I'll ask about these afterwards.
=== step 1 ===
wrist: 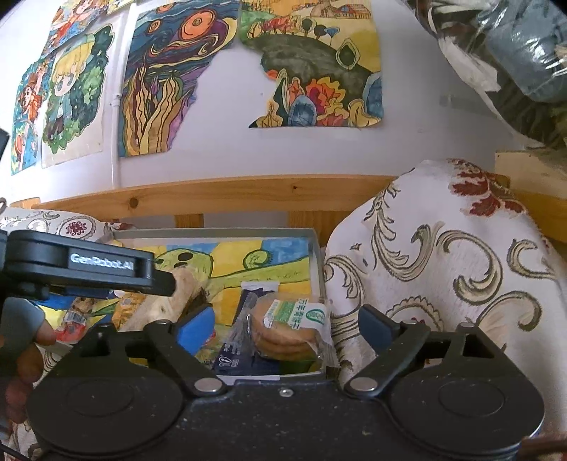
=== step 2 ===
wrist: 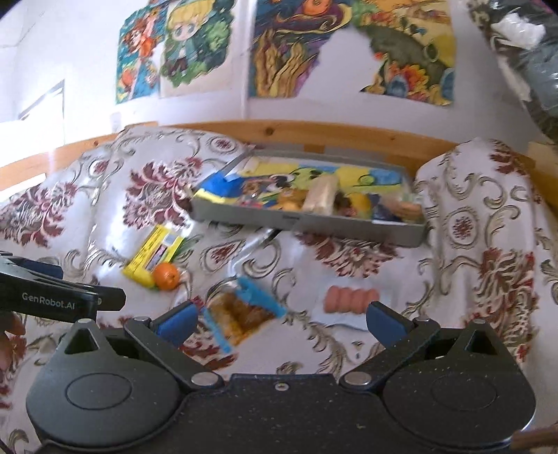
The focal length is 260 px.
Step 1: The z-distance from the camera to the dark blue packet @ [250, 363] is 0.16m.
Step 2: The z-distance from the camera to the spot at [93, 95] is 0.74m.
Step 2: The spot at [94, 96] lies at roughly 0.74m from the camera.
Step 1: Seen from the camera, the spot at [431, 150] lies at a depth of 0.42m.
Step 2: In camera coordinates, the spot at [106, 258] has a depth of 0.30m.
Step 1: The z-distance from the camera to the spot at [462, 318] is 0.14m.
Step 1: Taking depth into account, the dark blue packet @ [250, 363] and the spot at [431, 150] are 0.47m apart.
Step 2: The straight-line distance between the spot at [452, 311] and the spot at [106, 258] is 0.43m.
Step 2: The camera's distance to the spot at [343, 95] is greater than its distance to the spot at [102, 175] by 0.12m.
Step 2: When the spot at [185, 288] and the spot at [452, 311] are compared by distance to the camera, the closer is the spot at [452, 311].
